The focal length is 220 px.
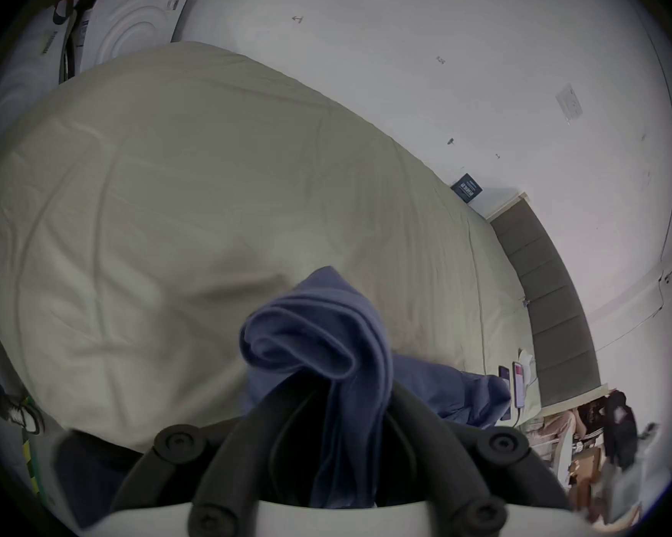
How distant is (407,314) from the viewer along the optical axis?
34.4cm

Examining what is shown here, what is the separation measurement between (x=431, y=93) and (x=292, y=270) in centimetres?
108.6

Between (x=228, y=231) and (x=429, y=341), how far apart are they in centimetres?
35.9

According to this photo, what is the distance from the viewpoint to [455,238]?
0.64 metres

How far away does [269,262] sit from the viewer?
0.825 ft

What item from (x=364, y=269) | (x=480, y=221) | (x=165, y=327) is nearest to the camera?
(x=165, y=327)

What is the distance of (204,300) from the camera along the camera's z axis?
0.631 ft

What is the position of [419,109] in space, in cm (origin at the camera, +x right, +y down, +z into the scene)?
(40.4, -77.7, 82.6)

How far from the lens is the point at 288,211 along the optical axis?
0.995 ft

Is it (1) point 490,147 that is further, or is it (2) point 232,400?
(1) point 490,147

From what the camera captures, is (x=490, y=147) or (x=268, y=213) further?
(x=490, y=147)

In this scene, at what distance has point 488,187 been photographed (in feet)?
3.50

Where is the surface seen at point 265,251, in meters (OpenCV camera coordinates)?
(-0.085, -0.020, 0.255)

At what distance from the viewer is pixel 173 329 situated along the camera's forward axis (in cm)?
16.4

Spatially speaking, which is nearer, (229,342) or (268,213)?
(229,342)

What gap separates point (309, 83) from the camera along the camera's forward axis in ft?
2.61

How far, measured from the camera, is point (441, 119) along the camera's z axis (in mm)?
839

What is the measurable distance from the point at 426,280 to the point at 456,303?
11.8cm

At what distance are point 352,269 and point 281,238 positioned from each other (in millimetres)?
111

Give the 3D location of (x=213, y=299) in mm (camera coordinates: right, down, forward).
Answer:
(-124, 32, 198)

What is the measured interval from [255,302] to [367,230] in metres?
0.24

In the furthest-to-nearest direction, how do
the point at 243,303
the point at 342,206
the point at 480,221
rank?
the point at 480,221
the point at 342,206
the point at 243,303

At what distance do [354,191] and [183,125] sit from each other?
1.159 ft
